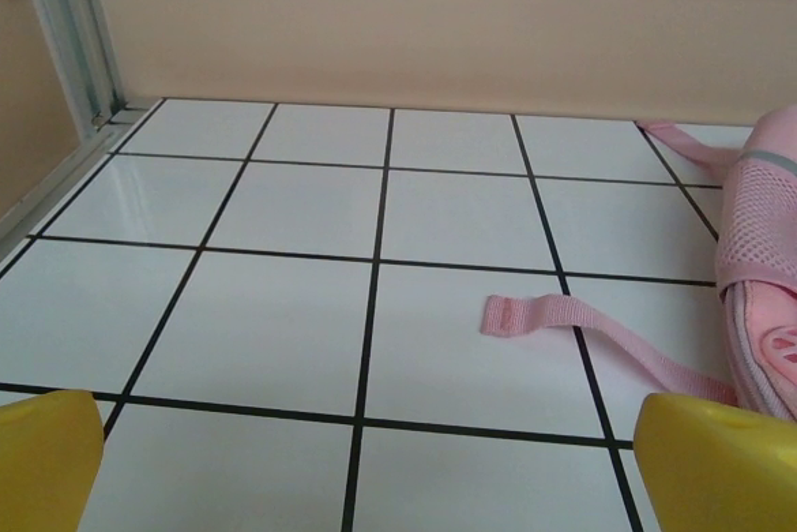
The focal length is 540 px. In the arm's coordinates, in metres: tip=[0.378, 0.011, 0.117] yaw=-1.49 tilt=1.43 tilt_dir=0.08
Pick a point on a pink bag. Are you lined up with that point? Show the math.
Pink bag: at (756, 261)
Where the gripper would land, going straight down: below the image
Gap right in the image: about 0.176 m
Gap up in the image: about 0.130 m
Image right, in the arm's axes = (cos(yaw), sin(yaw)) = (cos(-1.49), sin(-1.49)) = (0.081, -0.997)
Image up, in the arm's axes = (-sin(yaw), cos(yaw)) = (0.997, 0.081)
Move = gap right * image right + gap up * image up = 0.176 * (0.081, -0.997) + 0.130 * (0.997, 0.081) = (0.144, -0.165) m
Target = tip + move = (0.378, 0.011) + (0.144, -0.165) = (0.522, -0.154) m
Distance to move = sqrt(0.144^2 + (-0.165)^2) = 0.219 m
Lined up (within 0.02 m)? 0.219 >= 0.02, so no
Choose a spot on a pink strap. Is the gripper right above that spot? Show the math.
Pink strap: at (511, 317)
Where the gripper would land, going straight down: below the image
Gap right in the image: about 0.074 m
Gap up in the image: about 0.135 m
Image right, in the arm's axes = (cos(yaw), sin(yaw)) = (cos(-1.49), sin(-1.49)) = (0.081, -0.997)
Image up, in the arm's axes = (-sin(yaw), cos(yaw)) = (0.997, 0.081)
Move = gap right * image right + gap up * image up = 0.074 * (0.081, -0.997) + 0.135 * (0.997, 0.081) = (0.141, -0.063) m
Target = tip + move = (0.378, 0.011) + (0.141, -0.063) = (0.519, -0.052) m
Distance to move = sqrt(0.141^2 + (-0.063)^2) = 0.154 m
Lined up (within 0.02 m)? 0.154 >= 0.02, so no
